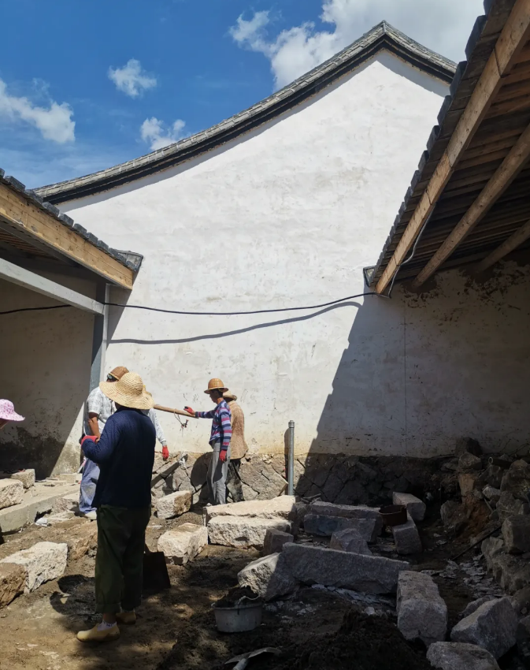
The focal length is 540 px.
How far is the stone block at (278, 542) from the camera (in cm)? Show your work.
Endpoints: (263, 541), (293, 541)
Physical size ≈ 29.9 cm
Apparent size = 293 - 263 = 30 px
Depth = focal length * physical size / apparent size = 540 * 29.9 / 30 = 538.2 cm
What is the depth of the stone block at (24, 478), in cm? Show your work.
Endpoints: (10, 477), (35, 477)
Physical size ≈ 35.3 cm
Apparent size = 35 - 10 = 25 px
Depth = focal length * physical size / apparent size = 540 * 35.3 / 25 = 762.5 cm
